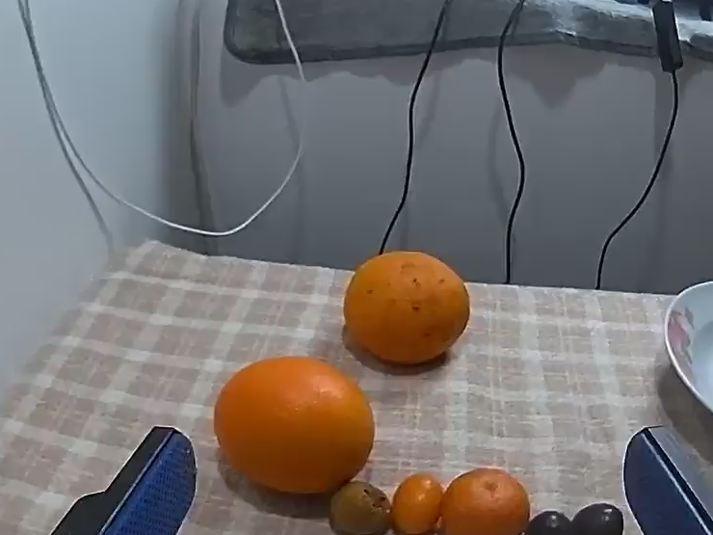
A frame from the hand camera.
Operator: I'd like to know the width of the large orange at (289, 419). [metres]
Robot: 0.072 metres.
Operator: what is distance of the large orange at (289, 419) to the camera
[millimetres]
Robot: 240 millimetres.
